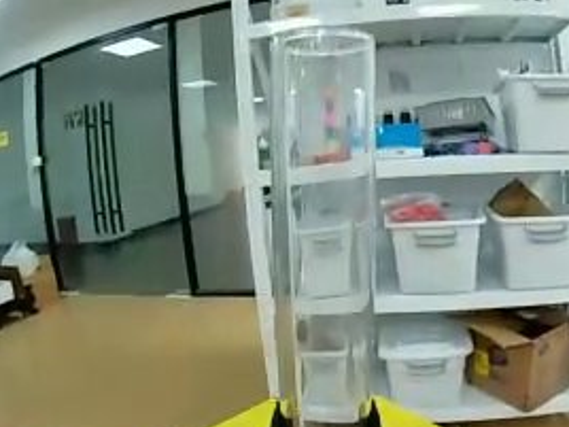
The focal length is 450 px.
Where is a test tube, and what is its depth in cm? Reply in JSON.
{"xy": [323, 64], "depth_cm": 8.3}
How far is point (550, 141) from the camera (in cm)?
119.5
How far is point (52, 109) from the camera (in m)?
3.51
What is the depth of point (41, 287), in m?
3.32
